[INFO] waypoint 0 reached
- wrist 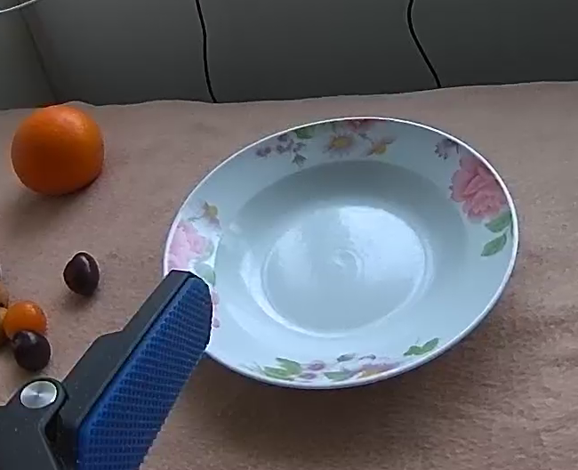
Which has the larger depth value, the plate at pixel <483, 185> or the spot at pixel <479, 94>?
spot at pixel <479, 94>
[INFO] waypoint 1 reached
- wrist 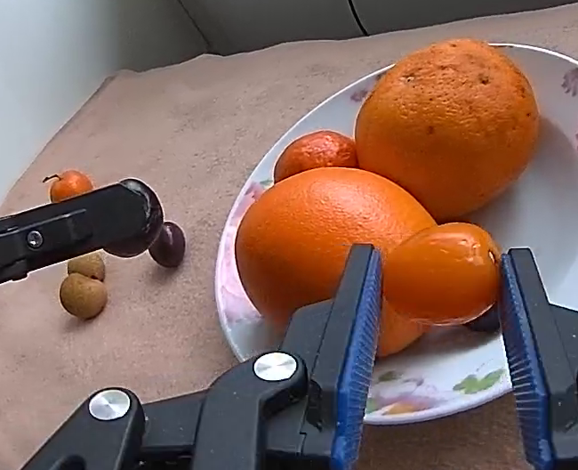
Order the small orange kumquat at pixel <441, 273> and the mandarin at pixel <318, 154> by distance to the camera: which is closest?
small orange kumquat
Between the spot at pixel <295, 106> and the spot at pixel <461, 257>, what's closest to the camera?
spot at pixel <461, 257>
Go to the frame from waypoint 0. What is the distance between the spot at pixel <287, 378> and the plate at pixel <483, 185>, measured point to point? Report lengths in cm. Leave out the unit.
14.1
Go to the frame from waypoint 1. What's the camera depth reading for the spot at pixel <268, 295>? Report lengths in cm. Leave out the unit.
18.1
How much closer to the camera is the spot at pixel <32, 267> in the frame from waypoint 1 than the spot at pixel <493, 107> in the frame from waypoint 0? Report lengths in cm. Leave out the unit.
19.7
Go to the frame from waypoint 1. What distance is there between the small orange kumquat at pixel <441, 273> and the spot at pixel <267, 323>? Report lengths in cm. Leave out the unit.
11.0
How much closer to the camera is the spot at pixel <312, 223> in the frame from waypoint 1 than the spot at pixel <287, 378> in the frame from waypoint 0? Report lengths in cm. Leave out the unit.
5.0
